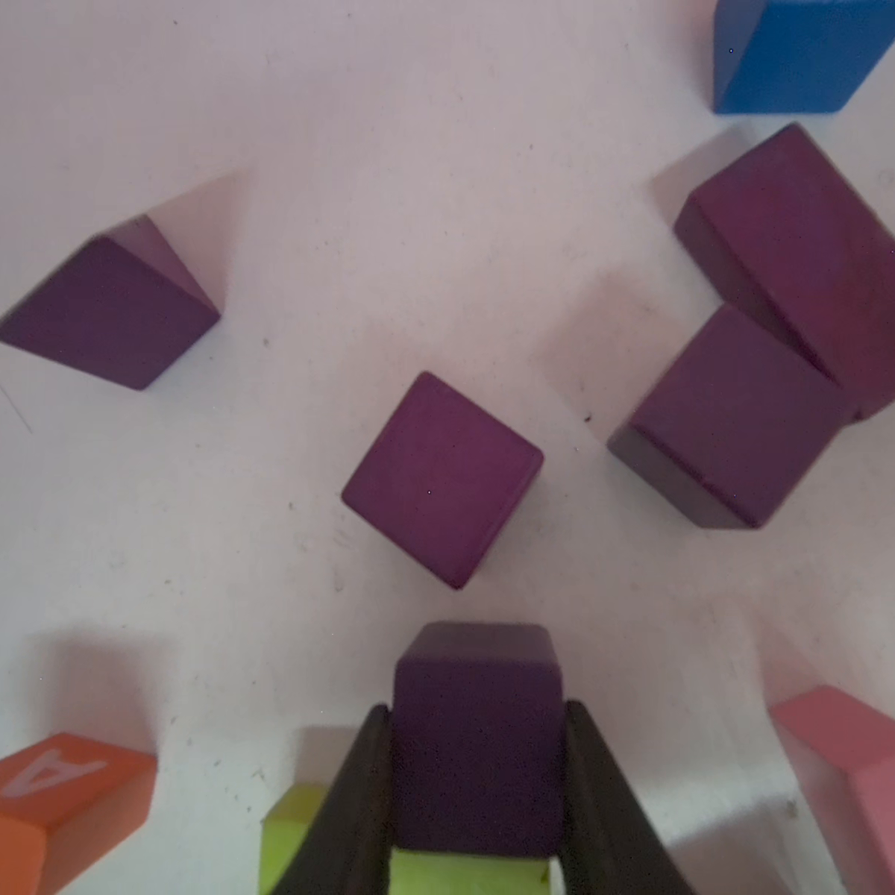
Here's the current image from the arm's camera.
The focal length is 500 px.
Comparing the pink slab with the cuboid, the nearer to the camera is the pink slab.
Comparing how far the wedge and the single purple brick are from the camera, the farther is the wedge.
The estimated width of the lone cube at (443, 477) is 3 centimetres.
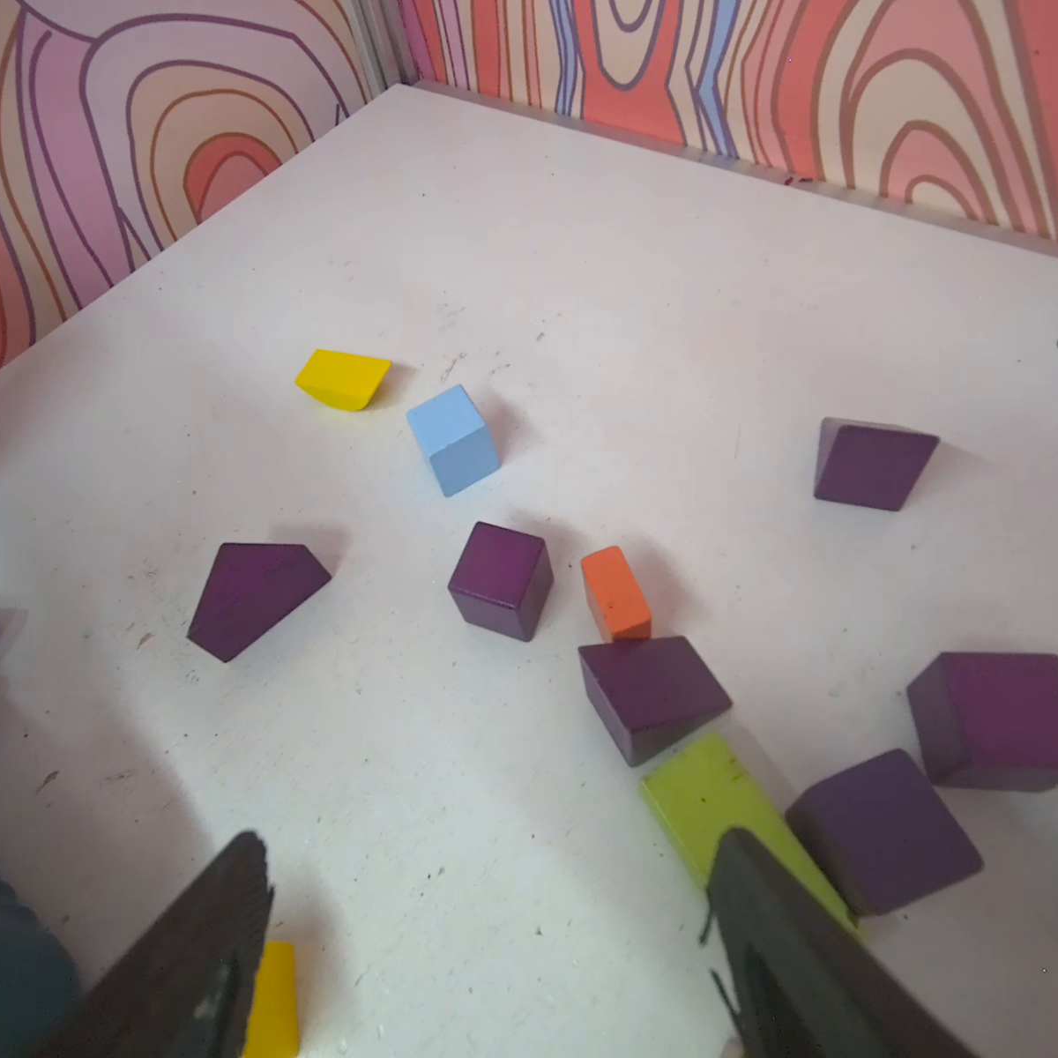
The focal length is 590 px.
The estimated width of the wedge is 4 centimetres.
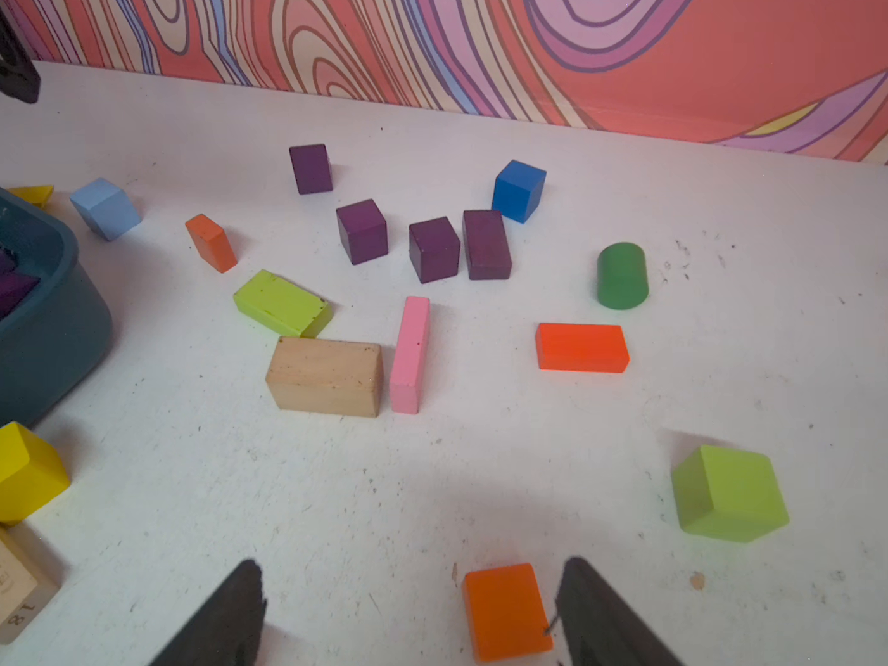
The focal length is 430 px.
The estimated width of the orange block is 3 centimetres.
